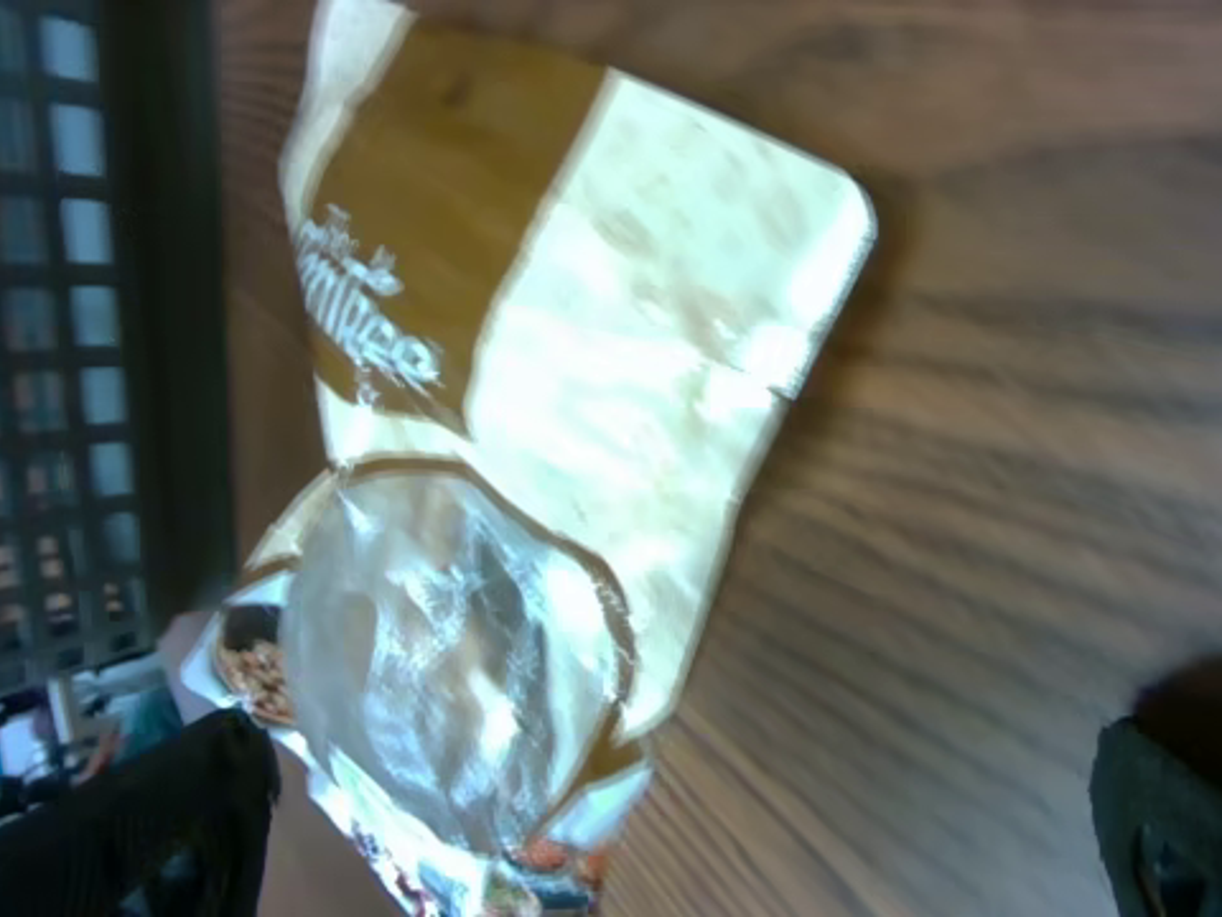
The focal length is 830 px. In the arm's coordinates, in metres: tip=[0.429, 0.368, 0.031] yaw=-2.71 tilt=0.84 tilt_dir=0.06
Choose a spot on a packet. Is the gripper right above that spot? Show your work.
Packet: at (584, 253)
Going straight down, the gripper lands at: (891, 666)
Gap right in the picture ≈ -0.029 m
Gap up in the picture ≈ 0.059 m
Picture right, in the arm's axes = (cos(yaw), sin(yaw)) = (cos(-2.71), sin(-2.71)) = (-0.908, -0.418)
Picture up, in the arm's axes = (-sin(yaw), cos(yaw)) = (0.418, -0.908)
Move = gap right × picture right + gap up × picture up = -0.029 × (-0.908, -0.418) + 0.059 × (0.418, -0.908) = (0.051, -0.041) m
New position = tip + move = (0.429, 0.368) + (0.051, -0.041) = (0.480, 0.327) m
Length of the move = √(0.051² + (-0.041)²) = 0.065 m
Lined up (within 0.02 m)? 0.065 ≥ 0.02, so no
